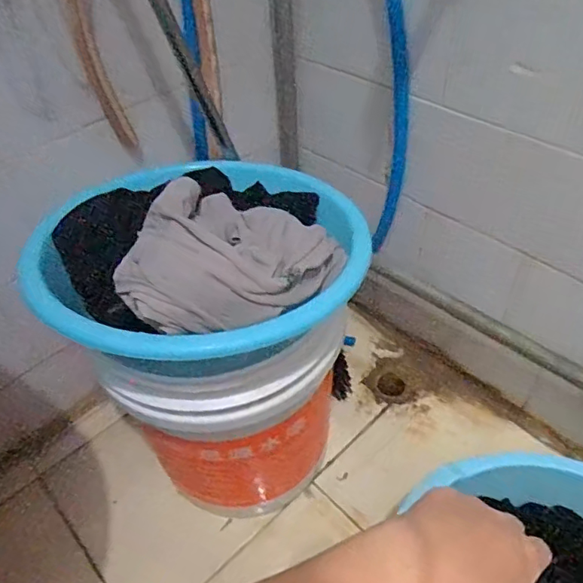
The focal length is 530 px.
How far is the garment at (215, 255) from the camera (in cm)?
47.3
